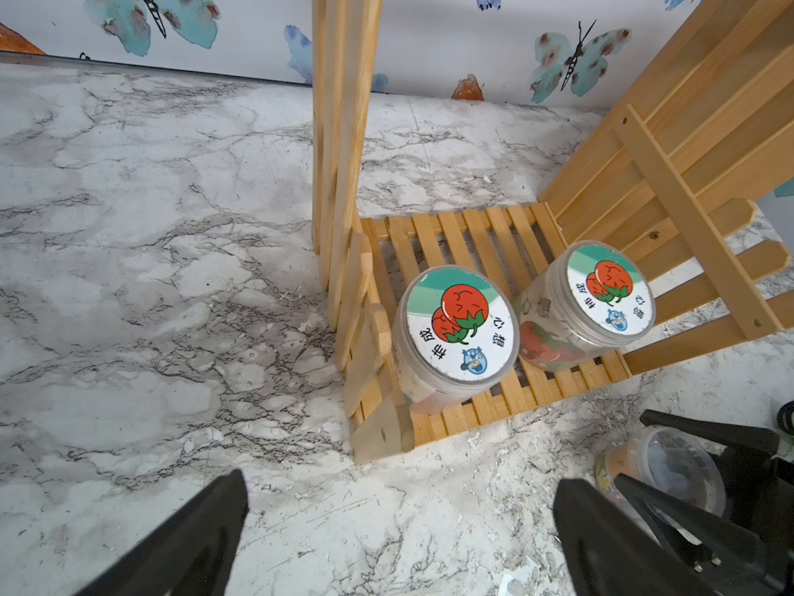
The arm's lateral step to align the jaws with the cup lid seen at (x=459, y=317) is 39 mm to the right.
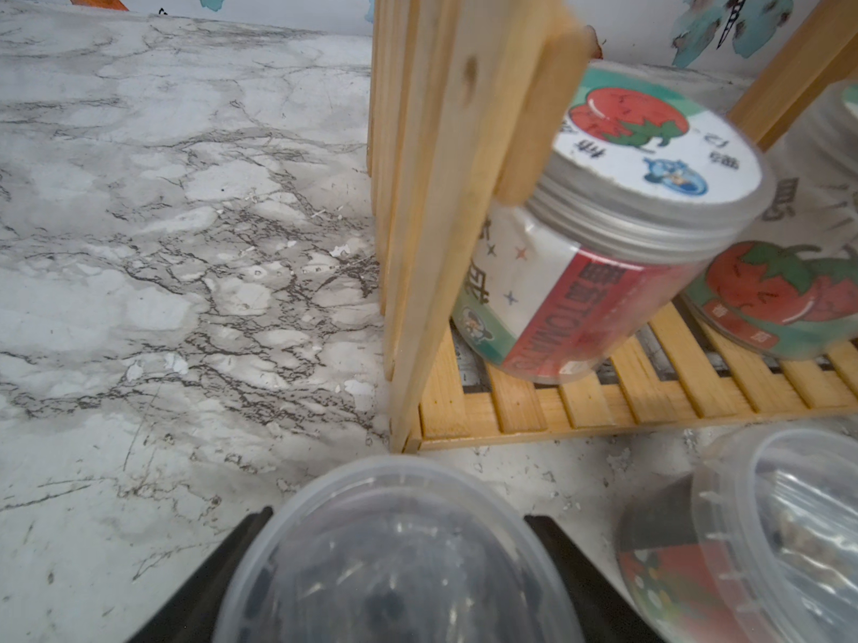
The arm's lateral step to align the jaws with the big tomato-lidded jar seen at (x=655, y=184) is 68 mm to the right.
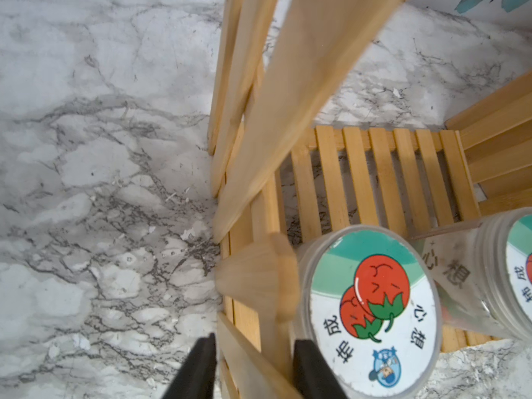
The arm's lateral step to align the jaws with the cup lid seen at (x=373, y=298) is 62 mm to the right.
